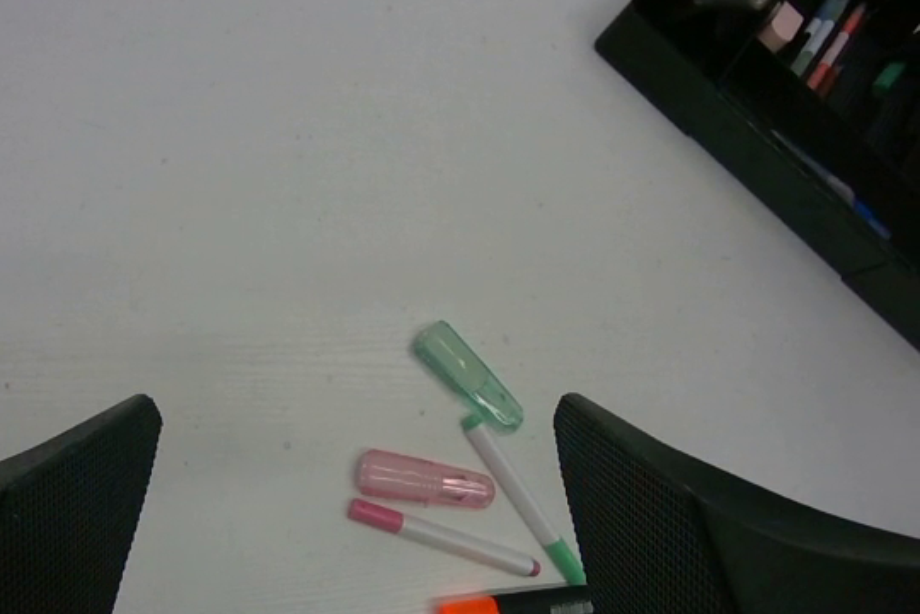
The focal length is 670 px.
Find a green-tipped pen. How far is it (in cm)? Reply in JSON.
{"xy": [520, 502], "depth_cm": 41.0}
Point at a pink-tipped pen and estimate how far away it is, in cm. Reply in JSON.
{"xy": [443, 538], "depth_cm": 38.9}
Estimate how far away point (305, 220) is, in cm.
42.1
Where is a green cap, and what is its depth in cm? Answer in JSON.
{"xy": [469, 376], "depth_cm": 41.6}
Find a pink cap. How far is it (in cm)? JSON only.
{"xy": [425, 480], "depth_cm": 39.2}
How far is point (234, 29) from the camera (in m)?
0.440
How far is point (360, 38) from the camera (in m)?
0.465
